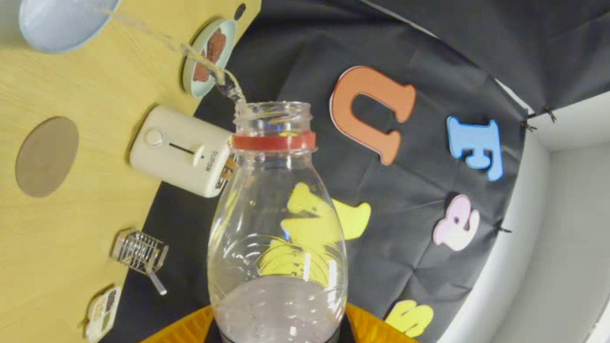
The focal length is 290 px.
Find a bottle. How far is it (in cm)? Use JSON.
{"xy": [274, 260], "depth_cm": 9.9}
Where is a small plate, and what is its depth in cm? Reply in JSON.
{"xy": [223, 25], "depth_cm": 50.9}
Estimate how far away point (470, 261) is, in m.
1.10
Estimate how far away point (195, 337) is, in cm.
10.7
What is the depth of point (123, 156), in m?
0.45
